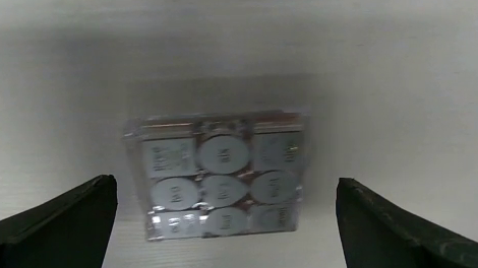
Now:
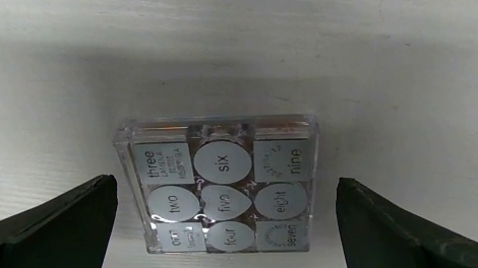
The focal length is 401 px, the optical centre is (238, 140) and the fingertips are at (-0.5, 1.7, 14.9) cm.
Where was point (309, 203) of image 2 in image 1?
[299, 188]
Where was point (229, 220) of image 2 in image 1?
[226, 207]
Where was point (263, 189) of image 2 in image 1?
[259, 177]
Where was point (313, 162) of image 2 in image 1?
[305, 151]
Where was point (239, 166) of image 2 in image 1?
[238, 157]
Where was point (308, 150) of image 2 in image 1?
[301, 141]
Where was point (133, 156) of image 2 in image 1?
[141, 152]
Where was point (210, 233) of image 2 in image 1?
[207, 220]
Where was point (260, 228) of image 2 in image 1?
[254, 213]
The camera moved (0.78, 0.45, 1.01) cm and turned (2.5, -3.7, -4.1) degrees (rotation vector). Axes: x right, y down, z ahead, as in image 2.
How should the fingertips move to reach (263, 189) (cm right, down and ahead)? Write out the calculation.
Match in image 1: (259, 177)
Lens distortion: small
Corrected for the turn = (259, 177) rotated by (-2.5, 3.7, 4.1) degrees = (282, 197)
Parallax in x = 282 - 263 = 19 px
Pixels from centre = 282 - 238 = 44 px
Depth = (focal length * move right - pixels from centre * move ahead) / parallax = (401 * 0.78 - 44 * 1.01) / 19 = (312.78 - 44.44) / 19 = 268.34 / 19 = 14.1 cm
Right of the camera = (x - centre x) * depth / focal length = (263 - 238) * 14.1 / 401 = 0.9 cm
Down from the camera = (y - centre y) * depth / focal length = (189 - 140) * 14.1 / 401 = 1.7 cm
From the fingertips = (right, down, depth) - fingertips = (0.9, 1.7, 14.1) - (-0.5, 1.7, 14.9) = (1.4, 0.0, -0.8) cm
Between the fingers? yes
